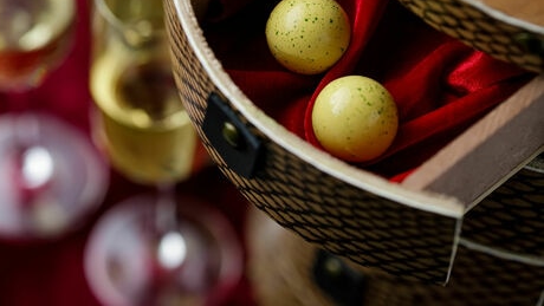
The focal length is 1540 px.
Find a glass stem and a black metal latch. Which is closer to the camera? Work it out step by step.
Glass stem: at (166, 209), depth: about 76.4 cm
Black metal latch: at (231, 137), depth: about 41.6 cm
Compare the depths: 41.6 < 76.4
Answer: black metal latch
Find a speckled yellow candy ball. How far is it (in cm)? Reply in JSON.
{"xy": [355, 118], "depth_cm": 43.1}
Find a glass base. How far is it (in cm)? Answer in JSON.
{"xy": [28, 177], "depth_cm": 78.2}
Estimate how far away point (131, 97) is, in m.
0.680
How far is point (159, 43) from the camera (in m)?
0.664
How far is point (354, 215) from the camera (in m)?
0.411
